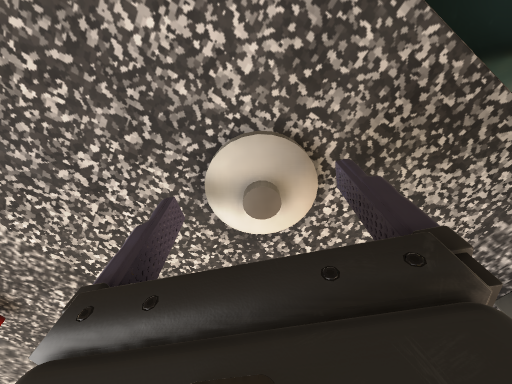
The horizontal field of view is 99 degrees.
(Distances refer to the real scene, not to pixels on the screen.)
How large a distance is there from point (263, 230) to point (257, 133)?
3.18 inches

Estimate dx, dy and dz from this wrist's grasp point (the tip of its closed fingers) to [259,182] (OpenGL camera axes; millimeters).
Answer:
(3, 7, -4)

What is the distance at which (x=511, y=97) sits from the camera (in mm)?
152

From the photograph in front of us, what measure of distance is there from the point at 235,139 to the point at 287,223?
0.080 metres

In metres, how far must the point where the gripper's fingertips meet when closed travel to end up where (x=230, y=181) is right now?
0.021

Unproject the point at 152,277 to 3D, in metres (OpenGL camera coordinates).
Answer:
(-0.053, -0.044, -0.112)

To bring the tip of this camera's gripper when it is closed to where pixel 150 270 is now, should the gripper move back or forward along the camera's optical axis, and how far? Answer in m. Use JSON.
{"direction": "back", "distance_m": 0.042}

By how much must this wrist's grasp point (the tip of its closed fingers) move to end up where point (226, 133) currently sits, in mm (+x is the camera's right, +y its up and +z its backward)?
(-21, 43, -10)

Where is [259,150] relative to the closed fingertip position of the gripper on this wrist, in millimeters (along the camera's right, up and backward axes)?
(3, 29, 1)

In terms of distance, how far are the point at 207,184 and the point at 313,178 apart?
0.081 m

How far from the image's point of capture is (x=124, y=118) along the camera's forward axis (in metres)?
0.157

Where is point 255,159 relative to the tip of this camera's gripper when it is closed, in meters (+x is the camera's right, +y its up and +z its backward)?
(0.000, 0.023, -0.001)

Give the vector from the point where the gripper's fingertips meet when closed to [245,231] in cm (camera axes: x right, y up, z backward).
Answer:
(-0.9, -3.5, -3.9)

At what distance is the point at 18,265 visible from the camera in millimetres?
227

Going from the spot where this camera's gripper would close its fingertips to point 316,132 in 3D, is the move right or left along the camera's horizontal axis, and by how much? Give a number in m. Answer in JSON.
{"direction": "right", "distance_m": 0.046}

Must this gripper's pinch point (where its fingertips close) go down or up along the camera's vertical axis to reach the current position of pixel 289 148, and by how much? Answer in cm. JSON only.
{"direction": "up", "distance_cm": 3.0}

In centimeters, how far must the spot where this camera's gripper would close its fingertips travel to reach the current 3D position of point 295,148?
4.2

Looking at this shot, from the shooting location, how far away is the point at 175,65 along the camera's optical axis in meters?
0.141

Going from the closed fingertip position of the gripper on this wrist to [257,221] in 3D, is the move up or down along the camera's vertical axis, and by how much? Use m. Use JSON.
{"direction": "down", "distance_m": 0.024}

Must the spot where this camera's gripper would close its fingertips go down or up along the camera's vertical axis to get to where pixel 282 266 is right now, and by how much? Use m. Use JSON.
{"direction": "down", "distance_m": 0.021}
